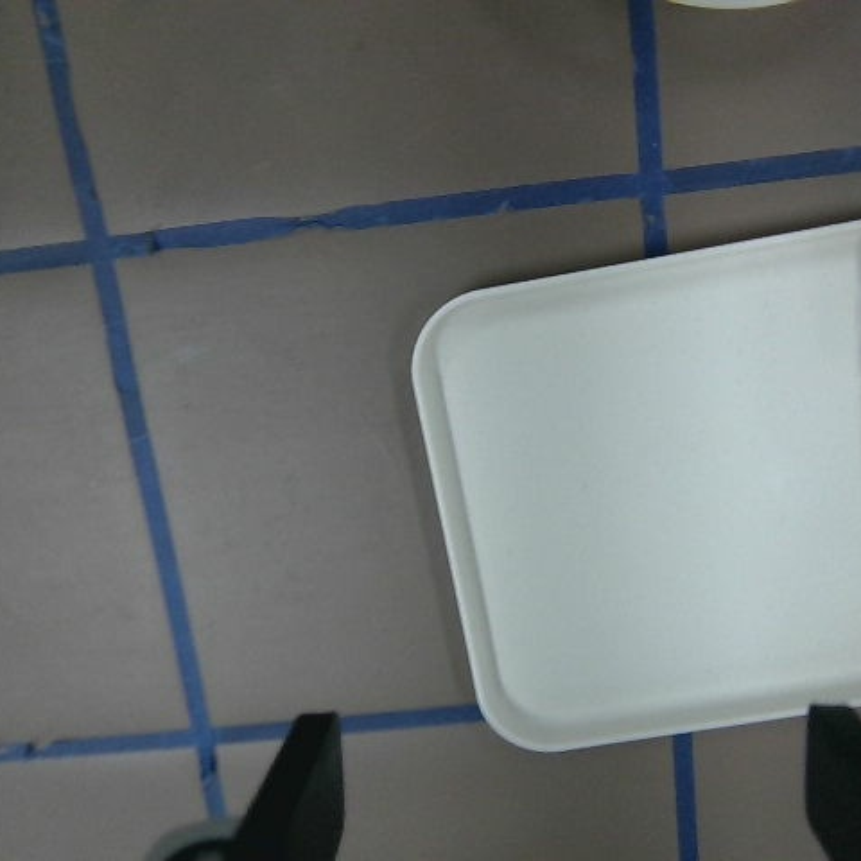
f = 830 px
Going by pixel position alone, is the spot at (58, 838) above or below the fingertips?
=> below
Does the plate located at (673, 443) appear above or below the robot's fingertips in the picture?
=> above
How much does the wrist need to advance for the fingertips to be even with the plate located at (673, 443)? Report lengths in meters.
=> 0.218 m
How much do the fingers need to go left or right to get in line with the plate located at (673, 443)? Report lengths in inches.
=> 2.4 in right
